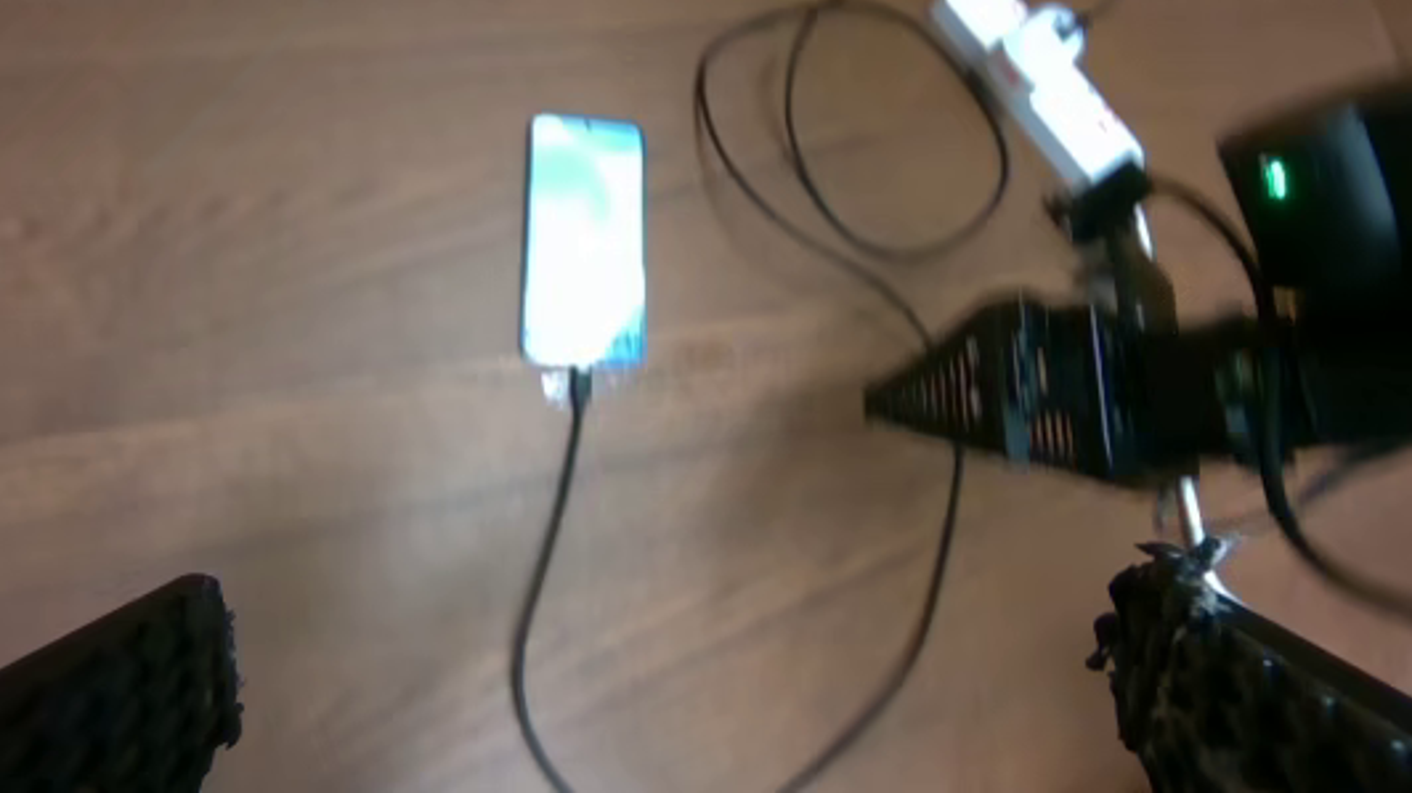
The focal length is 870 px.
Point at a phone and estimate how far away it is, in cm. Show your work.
Pixel: (585, 271)
Endpoints: (582, 118), (582, 367)
Size in pixels = 367 - 118 = 249 px
Actual size ≈ 16.3 cm
Depth = focal length · actual size / size in pixels = 870 · 16.3 / 249 = 57.0 cm
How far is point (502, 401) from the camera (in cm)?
51.3
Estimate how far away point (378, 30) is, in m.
0.54
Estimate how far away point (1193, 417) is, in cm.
31.9
